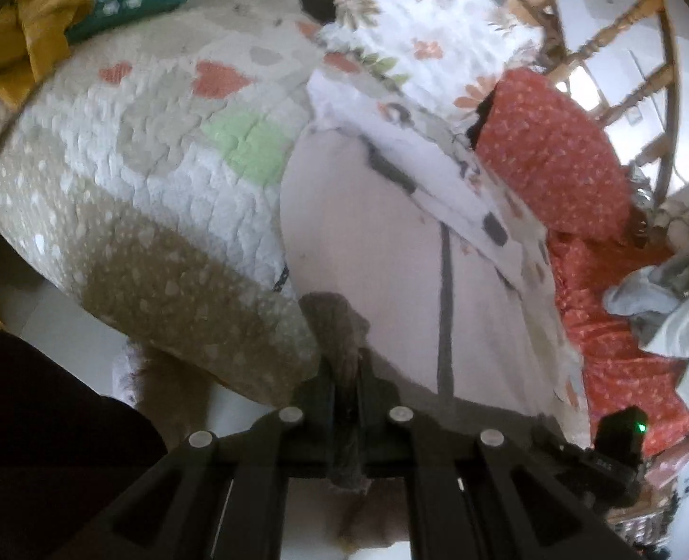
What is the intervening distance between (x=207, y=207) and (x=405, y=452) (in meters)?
0.212

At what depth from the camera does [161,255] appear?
189 millimetres

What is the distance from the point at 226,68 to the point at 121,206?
22.6 centimetres

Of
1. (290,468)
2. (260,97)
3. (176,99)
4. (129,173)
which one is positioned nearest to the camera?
(290,468)

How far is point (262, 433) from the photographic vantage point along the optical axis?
68mm

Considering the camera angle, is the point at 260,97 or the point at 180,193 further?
the point at 260,97

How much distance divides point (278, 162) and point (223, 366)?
0.622ft

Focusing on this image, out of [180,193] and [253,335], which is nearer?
[180,193]

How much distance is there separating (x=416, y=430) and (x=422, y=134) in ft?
1.869

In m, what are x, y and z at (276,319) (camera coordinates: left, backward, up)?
(0.055, -0.233, -0.032)

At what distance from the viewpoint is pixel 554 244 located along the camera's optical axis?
772mm

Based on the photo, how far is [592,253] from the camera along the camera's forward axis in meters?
0.717

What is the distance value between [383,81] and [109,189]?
1.876 feet

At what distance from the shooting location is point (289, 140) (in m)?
0.276

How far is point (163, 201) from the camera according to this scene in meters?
0.186

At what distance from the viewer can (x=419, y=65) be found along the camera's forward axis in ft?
1.607

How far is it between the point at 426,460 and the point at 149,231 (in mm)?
222

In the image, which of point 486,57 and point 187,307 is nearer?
point 187,307

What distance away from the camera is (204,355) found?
22.0 centimetres

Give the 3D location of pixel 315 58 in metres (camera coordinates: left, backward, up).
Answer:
(0.051, -0.409, 0.394)

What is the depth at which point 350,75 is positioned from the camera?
45.5cm

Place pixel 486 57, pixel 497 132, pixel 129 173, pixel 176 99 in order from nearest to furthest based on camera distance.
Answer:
pixel 129 173 → pixel 176 99 → pixel 486 57 → pixel 497 132

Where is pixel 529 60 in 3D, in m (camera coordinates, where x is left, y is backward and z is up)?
(-0.467, -0.465, 0.554)
